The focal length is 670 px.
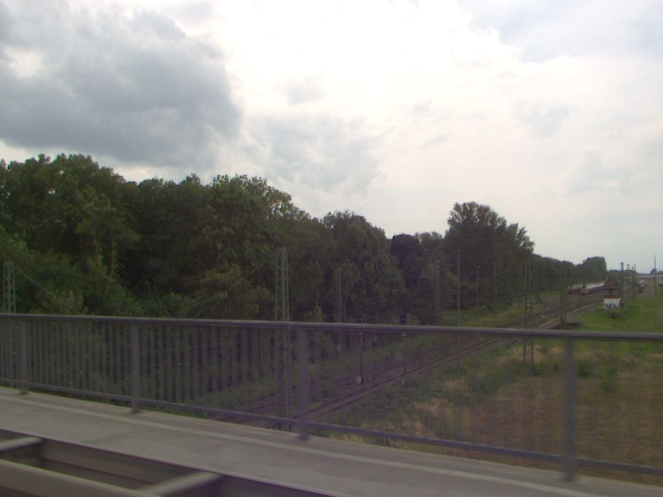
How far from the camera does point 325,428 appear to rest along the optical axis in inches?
1704

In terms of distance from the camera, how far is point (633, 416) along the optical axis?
148 feet

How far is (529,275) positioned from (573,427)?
26685 millimetres

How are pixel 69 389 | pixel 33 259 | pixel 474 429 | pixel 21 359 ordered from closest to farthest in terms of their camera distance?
pixel 69 389, pixel 21 359, pixel 474 429, pixel 33 259

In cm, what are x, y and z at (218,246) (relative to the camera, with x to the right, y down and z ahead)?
(-1270, -15, 7745)

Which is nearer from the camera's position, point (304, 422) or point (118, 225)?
point (304, 422)

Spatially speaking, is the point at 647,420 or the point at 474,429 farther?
the point at 647,420

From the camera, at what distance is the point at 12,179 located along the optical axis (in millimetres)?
76432

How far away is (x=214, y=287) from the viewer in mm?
61879

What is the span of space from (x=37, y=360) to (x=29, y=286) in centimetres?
5770

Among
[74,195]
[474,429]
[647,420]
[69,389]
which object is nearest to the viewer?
[69,389]

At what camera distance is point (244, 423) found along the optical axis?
1852 inches

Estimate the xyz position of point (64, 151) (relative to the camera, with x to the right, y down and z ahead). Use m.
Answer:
(-29.70, -10.20, 78.18)

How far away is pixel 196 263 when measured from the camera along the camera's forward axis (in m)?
79.4

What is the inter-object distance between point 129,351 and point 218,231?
2790 inches

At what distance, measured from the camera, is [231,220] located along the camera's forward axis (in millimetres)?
79940

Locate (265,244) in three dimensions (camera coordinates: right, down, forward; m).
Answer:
(-7.71, -0.33, 80.88)

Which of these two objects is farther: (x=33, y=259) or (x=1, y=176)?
(x=1, y=176)

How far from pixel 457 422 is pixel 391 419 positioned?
485 centimetres

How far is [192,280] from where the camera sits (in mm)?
77254

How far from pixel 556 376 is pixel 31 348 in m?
6.83

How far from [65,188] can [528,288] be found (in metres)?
53.3

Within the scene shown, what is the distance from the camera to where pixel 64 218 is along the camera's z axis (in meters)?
75.5
